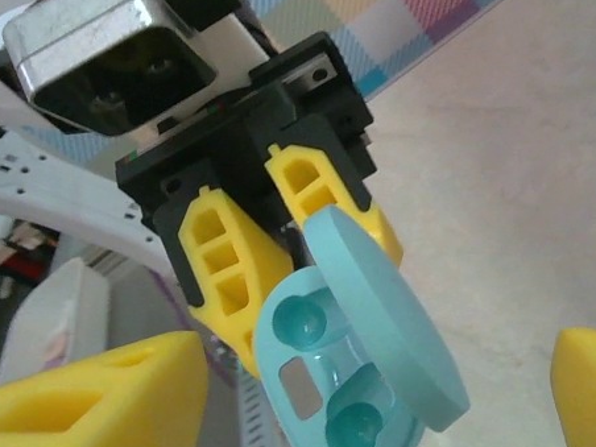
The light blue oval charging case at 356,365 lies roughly 47 mm from the fingertips.
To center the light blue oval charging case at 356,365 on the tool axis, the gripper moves 5 mm left and 36 mm down.
